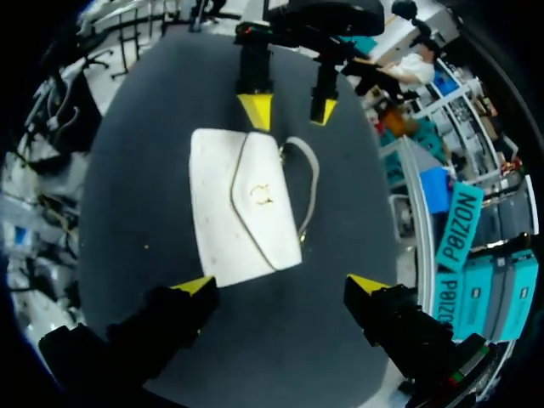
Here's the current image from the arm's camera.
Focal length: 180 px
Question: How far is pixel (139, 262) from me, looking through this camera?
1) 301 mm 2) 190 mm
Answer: 2

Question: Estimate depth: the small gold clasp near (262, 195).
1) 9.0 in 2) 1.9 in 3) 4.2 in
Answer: 1

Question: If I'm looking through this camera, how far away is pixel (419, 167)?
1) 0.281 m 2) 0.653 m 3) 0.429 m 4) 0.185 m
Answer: 2

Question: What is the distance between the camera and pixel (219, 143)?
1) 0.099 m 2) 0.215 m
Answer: 2

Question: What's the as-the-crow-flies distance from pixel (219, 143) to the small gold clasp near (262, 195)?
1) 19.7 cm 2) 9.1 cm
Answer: 2

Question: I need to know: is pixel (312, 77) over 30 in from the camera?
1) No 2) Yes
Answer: 1

